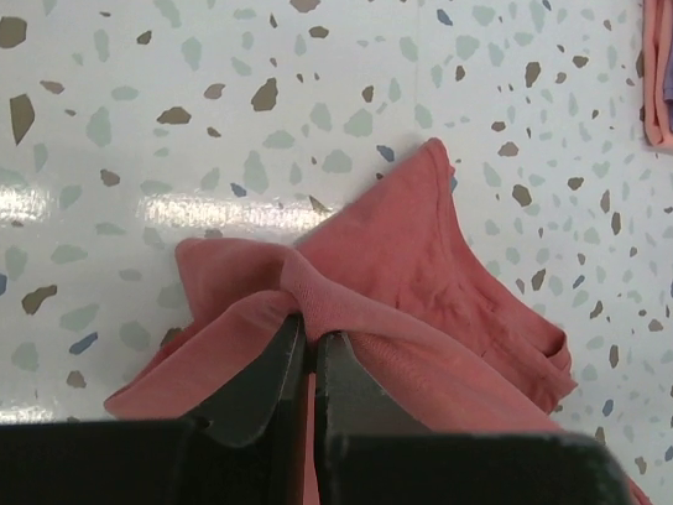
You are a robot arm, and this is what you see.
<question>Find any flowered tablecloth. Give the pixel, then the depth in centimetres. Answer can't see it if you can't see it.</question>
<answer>can't see it</answer>
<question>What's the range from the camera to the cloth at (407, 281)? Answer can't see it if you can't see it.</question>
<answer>Approximately 34.1 cm</answer>
